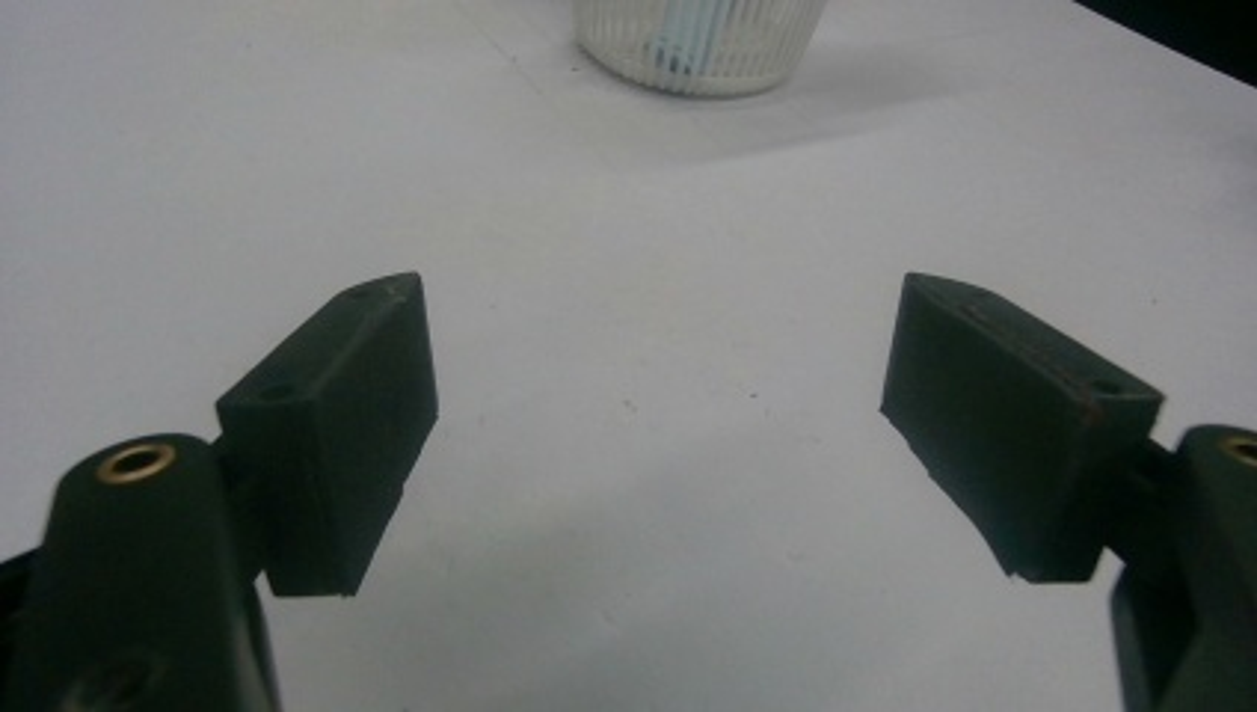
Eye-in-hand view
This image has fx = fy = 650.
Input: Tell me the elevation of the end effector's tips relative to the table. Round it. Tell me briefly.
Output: The fingertips are 7 centimetres off the table.
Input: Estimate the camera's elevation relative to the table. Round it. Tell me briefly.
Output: The lens's height over the table is 15 centimetres.
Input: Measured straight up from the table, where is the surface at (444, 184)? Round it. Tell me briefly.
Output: The surface at (444, 184) is 0 centimetres above the table.
